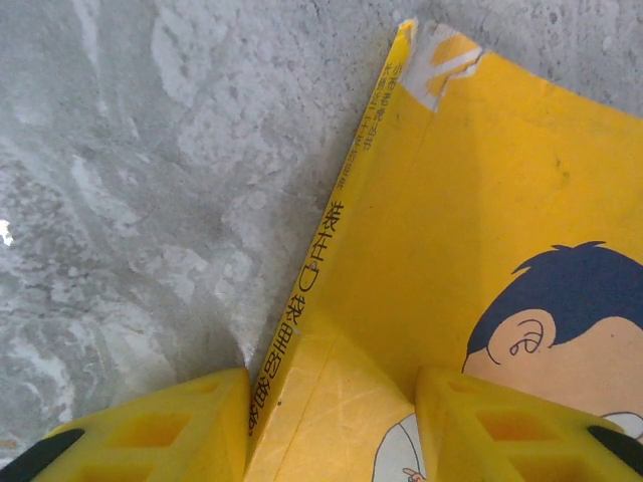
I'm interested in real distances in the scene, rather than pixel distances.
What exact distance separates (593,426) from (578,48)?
0.294 feet

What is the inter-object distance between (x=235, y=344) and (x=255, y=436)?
0.022 metres

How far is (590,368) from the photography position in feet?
0.413

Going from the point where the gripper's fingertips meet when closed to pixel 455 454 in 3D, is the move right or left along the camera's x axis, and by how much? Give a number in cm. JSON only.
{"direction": "right", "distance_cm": 2.0}

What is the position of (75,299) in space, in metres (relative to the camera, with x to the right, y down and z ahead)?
(-0.048, 0.011, 0.074)

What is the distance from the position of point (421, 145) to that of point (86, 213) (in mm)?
66

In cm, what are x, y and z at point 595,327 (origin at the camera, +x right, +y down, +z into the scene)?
(8.3, 2.7, 12.1)

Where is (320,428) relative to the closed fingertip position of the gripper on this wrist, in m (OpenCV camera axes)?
(-0.003, 0.010, 0.001)

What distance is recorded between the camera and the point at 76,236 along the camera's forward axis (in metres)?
0.071

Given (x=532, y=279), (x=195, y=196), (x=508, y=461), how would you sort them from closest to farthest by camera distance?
(x=508, y=461) < (x=195, y=196) < (x=532, y=279)

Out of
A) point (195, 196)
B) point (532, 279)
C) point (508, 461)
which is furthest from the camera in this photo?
point (532, 279)

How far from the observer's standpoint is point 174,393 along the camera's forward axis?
77 millimetres

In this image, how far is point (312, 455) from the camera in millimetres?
95

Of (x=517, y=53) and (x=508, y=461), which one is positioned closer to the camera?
(x=508, y=461)

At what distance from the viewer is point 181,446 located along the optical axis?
5.9 centimetres

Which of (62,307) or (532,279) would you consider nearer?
(62,307)

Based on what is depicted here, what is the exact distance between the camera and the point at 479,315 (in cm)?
10.2

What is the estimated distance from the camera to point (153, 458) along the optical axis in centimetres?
5.7

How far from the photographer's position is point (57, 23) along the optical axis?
60 mm

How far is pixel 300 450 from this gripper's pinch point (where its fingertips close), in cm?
1.7

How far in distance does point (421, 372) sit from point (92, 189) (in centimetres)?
7.6

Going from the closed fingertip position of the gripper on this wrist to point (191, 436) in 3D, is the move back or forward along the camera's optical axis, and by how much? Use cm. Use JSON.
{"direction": "back", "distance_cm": 3.1}

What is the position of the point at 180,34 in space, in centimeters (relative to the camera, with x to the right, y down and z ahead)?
(-2.5, -3.5, 6.7)

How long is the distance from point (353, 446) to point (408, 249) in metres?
0.052

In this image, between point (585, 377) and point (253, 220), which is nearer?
point (253, 220)

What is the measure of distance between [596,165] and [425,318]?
60 millimetres

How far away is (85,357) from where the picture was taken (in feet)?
0.257
